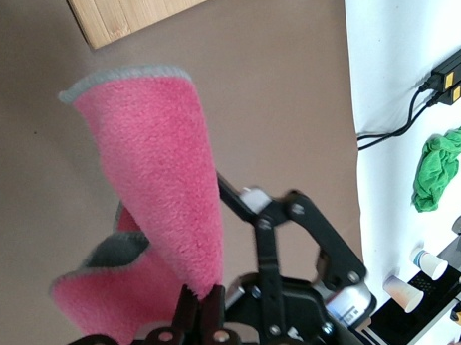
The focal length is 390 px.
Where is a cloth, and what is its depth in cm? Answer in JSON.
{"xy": [439, 162], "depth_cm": 92.4}
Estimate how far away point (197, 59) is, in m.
0.46
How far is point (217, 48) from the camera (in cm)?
46.6
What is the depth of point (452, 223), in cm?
122.4
